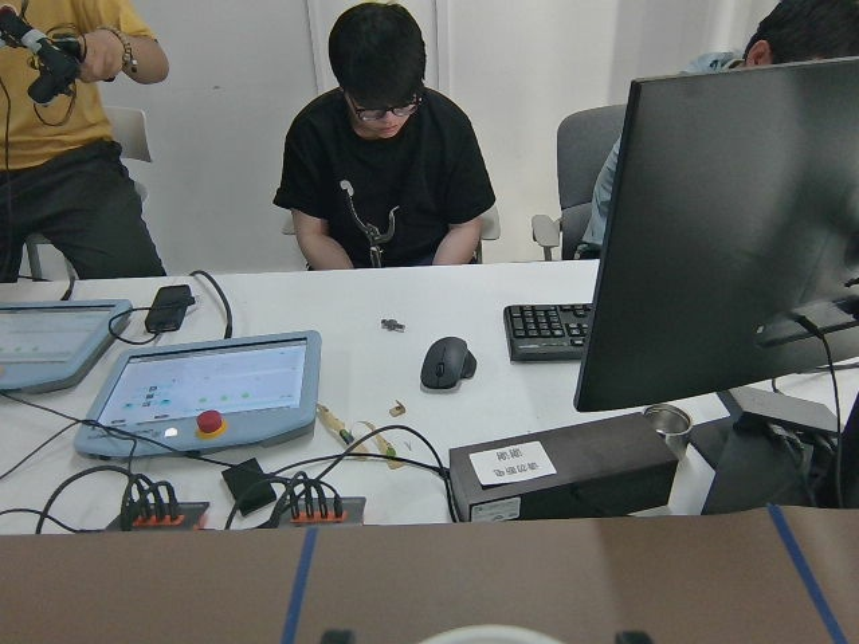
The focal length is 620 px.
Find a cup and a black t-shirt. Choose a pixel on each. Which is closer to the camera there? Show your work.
Cup: pixel (673, 423), depth ~ 72.3 cm
Black t-shirt: pixel (427, 171), depth ~ 147.4 cm
Compare the depths: 72.3 < 147.4
Closer: cup
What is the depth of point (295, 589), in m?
0.492
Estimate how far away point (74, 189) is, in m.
1.416
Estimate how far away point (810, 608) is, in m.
0.459
